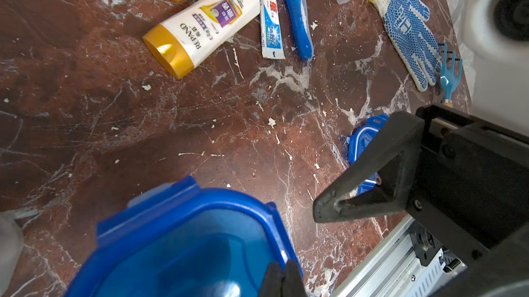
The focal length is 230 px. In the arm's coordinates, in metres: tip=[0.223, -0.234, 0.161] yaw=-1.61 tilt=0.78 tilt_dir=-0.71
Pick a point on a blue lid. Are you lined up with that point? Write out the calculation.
Blue lid: pixel (362, 136)
Going straight down, the gripper lands at: (200, 215)
Error right in the image: about 0.224 m
Error up in the image: about 0.085 m
Image right, in the arm's axes = (cos(yaw), sin(yaw)) = (cos(-1.61), sin(-1.61)) = (-0.039, -0.999)
Image up, in the arm's axes = (-sin(yaw), cos(yaw)) = (0.999, -0.039)
Move = error right * image right + error up * image up = 0.224 * (-0.039, -0.999) + 0.085 * (0.999, -0.039) = (0.076, -0.227) m
Goal = tip + move = (0.223, -0.234) + (0.076, -0.227) = (0.299, -0.461) m
Length of the move = sqrt(0.076^2 + (-0.227)^2) = 0.239 m
Lined up (within 0.02 m)? 0.239 >= 0.02, so no
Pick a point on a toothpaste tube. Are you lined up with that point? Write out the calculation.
Toothpaste tube: pixel (271, 29)
Going straight down, the gripper lands at: (200, 215)
Error right in the image: about 0.068 m
Error up in the image: about 0.191 m
Image right, in the arm's axes = (cos(yaw), sin(yaw)) = (cos(-1.61), sin(-1.61)) = (-0.039, -0.999)
Image up, in the arm's axes = (-sin(yaw), cos(yaw)) = (0.999, -0.039)
Move = error right * image right + error up * image up = 0.068 * (-0.039, -0.999) + 0.191 * (0.999, -0.039) = (0.188, -0.075) m
Goal = tip + move = (0.223, -0.234) + (0.188, -0.075) = (0.411, -0.309) m
Length of the move = sqrt(0.188^2 + (-0.075)^2) = 0.202 m
Lined up (within 0.02 m)? 0.202 >= 0.02, so no
